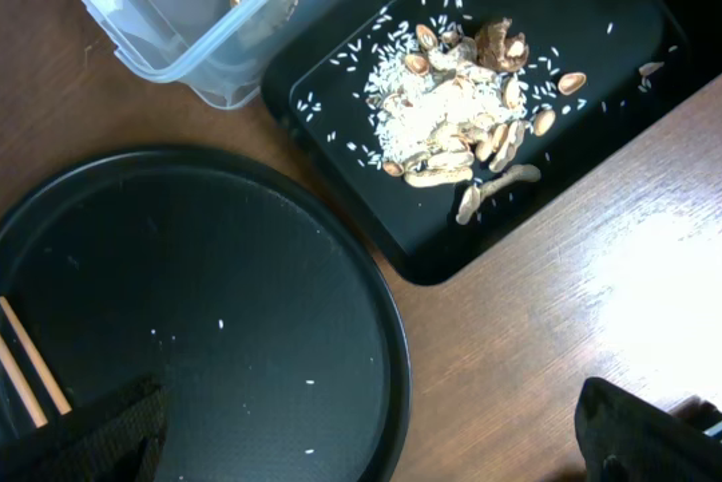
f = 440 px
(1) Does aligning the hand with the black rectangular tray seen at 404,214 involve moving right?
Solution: Yes.
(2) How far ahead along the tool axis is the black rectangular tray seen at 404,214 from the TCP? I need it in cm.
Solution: 23.3 centimeters in the pointing direction.
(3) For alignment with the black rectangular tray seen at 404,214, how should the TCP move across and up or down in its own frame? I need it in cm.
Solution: Move 2.5 centimeters right and 4.7 centimeters down.
